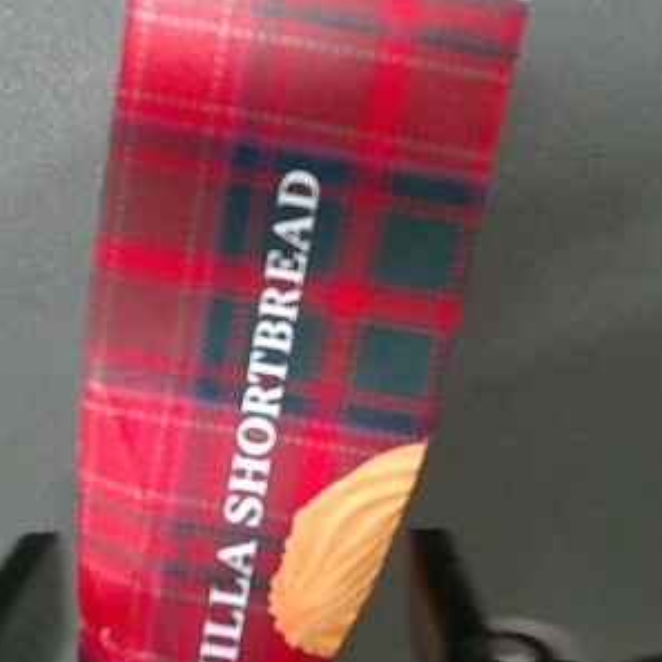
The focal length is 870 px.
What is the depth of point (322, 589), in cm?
10.2
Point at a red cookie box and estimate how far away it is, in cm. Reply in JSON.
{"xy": [290, 380], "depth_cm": 9.7}
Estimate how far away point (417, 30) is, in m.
0.089
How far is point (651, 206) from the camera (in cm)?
18.7
